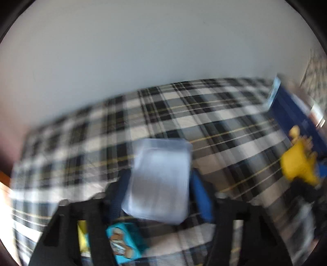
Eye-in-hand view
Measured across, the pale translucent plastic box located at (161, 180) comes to 50 mm.
